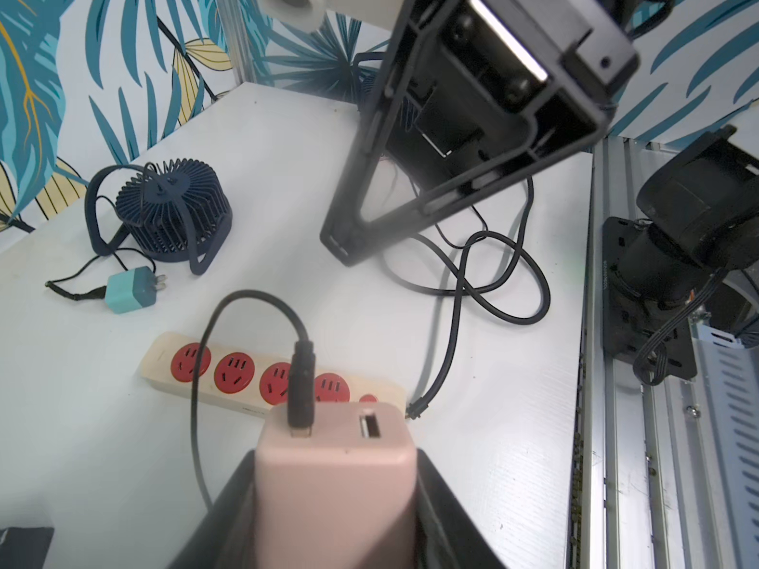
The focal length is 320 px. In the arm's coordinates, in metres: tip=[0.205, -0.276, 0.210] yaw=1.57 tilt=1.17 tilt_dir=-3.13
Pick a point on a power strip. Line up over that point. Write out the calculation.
Power strip: at (271, 386)
Going straight down, the gripper lands at: (333, 460)
Offset right in the image ≈ -0.060 m
Offset up in the image ≈ 0.094 m
Image right, in the arm's axes = (cos(yaw), sin(yaw)) = (cos(1.57), sin(1.57)) = (0.001, 1.000)
Image up, in the arm's axes = (-sin(yaw), cos(yaw)) = (-1.000, 0.001)
Move = offset right × image right + offset up × image up = -0.060 × (0.001, 1.000) + 0.094 × (-1.000, 0.001) = (-0.094, -0.060) m
Target = tip + move = (0.205, -0.276) + (-0.094, -0.060) = (0.111, -0.336) m
Length of the move = √((-0.094)² + (-0.060)²) = 0.112 m
Lined up to begin with (within 0.02 m)? 0.112 ≥ 0.02, so no
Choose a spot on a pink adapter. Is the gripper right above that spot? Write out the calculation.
Pink adapter: at (334, 485)
Going straight down, the gripper lands at: (333, 460)
Offset right in the image ≈ 0.001 m
Offset up in the image ≈ -0.010 m
Image right, in the arm's axes = (cos(yaw), sin(yaw)) = (cos(1.57), sin(1.57)) = (0.001, 1.000)
Image up, in the arm's axes = (-sin(yaw), cos(yaw)) = (-1.000, 0.001)
Move = offset right × image right + offset up × image up = 0.001 × (0.001, 1.000) + (-0.010) × (-1.000, 0.001) = (0.010, 0.001) m
Target = tip + move = (0.205, -0.276) + (0.010, 0.001) = (0.215, -0.275) m
Length of the move = √(0.010² + 0.001²) = 0.010 m
Lined up (within 0.02 m)? 0.010 < 0.02, so yes
